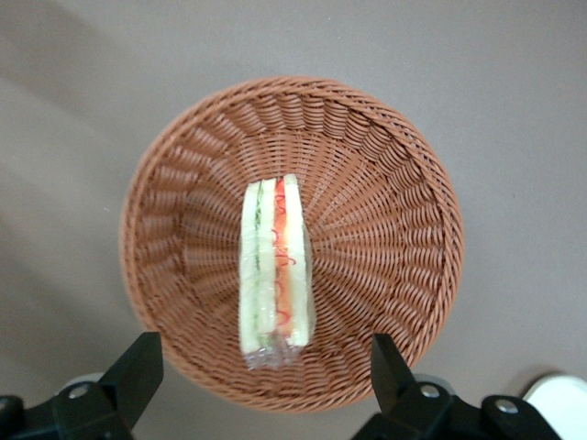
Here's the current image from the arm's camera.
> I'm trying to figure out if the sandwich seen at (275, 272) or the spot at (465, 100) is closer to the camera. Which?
the sandwich seen at (275, 272)
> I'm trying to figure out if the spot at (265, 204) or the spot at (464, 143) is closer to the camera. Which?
the spot at (265, 204)
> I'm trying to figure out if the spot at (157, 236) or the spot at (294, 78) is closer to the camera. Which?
the spot at (294, 78)
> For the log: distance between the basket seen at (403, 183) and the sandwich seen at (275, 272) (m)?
~0.145 meters
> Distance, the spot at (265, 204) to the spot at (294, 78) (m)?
~0.104 meters
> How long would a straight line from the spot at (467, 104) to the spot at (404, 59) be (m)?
~0.073 meters
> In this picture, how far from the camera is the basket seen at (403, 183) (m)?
~0.317 meters
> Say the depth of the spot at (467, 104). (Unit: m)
~0.332 meters
